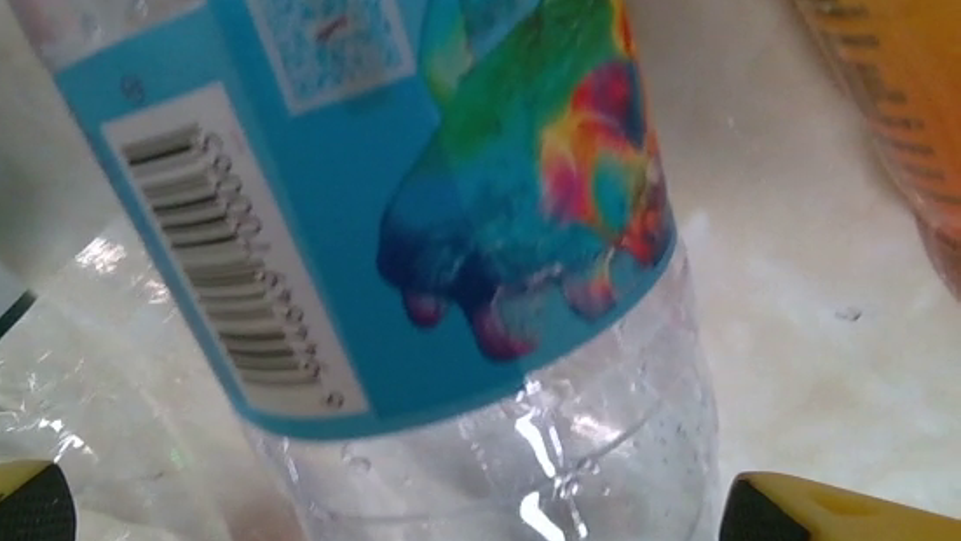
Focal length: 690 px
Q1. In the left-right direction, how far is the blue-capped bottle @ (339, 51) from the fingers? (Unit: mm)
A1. Looks like 5 mm to the left.

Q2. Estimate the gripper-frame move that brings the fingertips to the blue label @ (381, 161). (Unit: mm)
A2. 2 mm to the left, 52 mm up and 9 mm back to get there.

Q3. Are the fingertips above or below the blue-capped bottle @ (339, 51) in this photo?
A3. In the photo, the fingertips are below the blue-capped bottle @ (339, 51).

